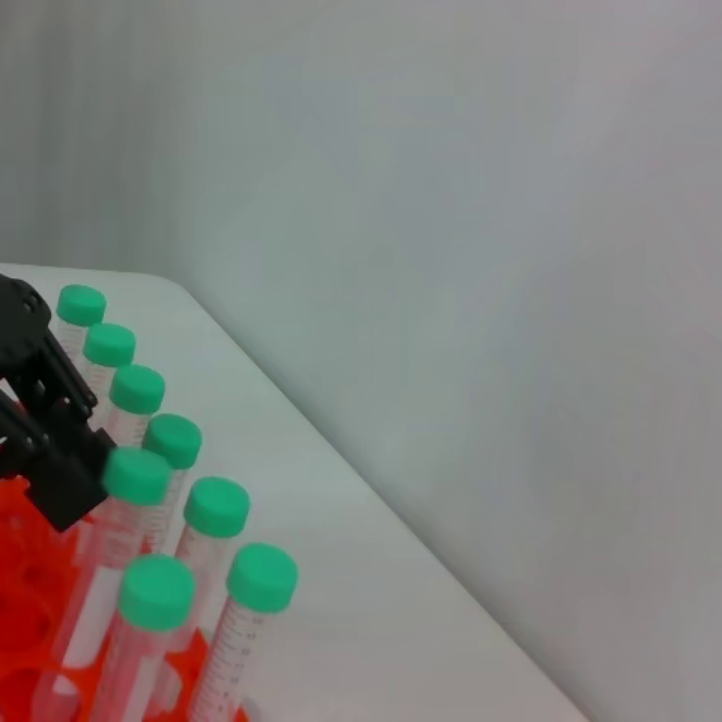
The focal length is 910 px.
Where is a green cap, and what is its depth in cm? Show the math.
Location: (263, 578)
Edge pixels: (251, 610), (275, 546)
Apparent size = sqrt((275 - 251)^2 + (610 - 546)^2) = 68 px
Real size ≈ 2.0 cm
Distance = focal length * real size / apparent size = 910 * 2.0 / 68 = 26.8 cm
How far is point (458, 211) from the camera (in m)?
0.50
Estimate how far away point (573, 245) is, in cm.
44.2
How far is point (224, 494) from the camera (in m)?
0.30
